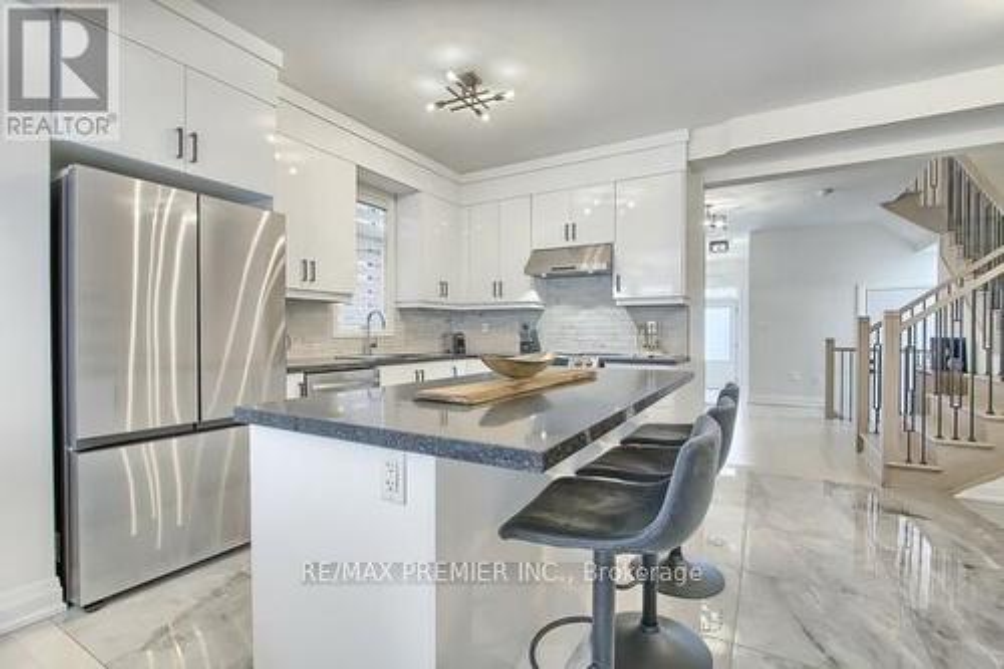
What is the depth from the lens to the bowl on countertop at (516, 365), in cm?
200.6
